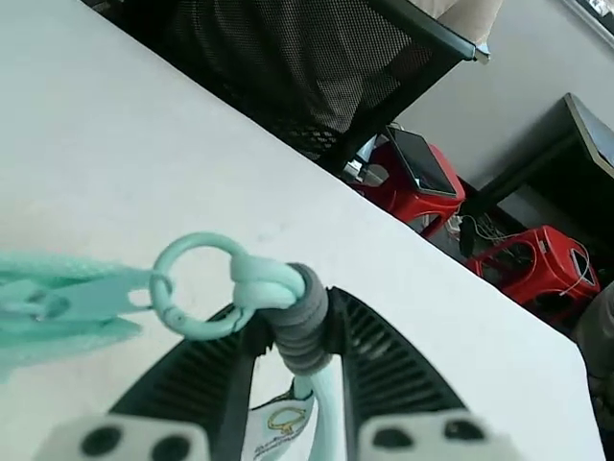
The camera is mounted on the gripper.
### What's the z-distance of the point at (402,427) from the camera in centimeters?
Maybe 7.6 centimetres.

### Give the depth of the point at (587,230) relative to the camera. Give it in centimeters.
About 195.2 centimetres from the camera.

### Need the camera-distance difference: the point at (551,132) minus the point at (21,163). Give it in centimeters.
158.2 centimetres.

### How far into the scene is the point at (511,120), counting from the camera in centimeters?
189.8 centimetres, roughly.

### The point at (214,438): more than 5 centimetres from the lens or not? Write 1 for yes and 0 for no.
1

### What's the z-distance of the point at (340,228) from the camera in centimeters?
It's roughly 46.8 centimetres from the lens.

